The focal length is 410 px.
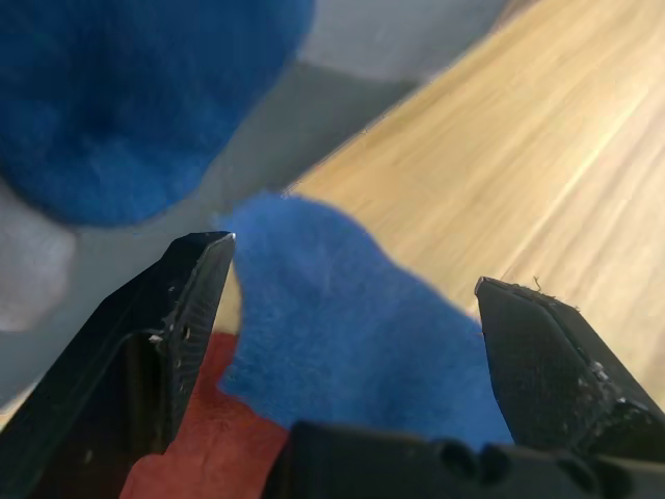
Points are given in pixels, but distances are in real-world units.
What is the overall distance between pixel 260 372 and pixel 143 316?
0.081m

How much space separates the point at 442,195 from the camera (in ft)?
0.608

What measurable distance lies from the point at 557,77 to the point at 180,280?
23.5 cm

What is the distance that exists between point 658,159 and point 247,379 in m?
0.221

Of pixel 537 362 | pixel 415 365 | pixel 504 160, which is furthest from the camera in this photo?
pixel 504 160

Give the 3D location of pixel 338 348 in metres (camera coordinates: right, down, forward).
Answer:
(0.002, 0.034, 0.143)

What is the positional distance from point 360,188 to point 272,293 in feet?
0.211

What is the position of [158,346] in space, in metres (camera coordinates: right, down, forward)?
(-0.026, 0.014, 0.062)

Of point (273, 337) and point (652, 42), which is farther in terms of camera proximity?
point (652, 42)

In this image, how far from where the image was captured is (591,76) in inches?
8.76

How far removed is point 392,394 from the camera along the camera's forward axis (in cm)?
13.6

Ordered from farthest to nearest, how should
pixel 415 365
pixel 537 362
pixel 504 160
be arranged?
1. pixel 504 160
2. pixel 415 365
3. pixel 537 362

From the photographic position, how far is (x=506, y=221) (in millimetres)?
182

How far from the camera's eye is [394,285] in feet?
0.512

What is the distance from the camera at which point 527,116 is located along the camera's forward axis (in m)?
0.208

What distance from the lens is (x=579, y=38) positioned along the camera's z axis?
0.235 m

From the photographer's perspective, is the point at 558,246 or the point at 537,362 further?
the point at 558,246

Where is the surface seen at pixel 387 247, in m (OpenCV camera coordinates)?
(0.023, -0.001, 0.172)

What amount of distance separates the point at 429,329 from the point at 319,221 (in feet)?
0.199

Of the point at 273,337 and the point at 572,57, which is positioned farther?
the point at 572,57

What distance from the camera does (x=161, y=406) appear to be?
66 mm

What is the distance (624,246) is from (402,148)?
0.361ft

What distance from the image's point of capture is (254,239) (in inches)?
6.35
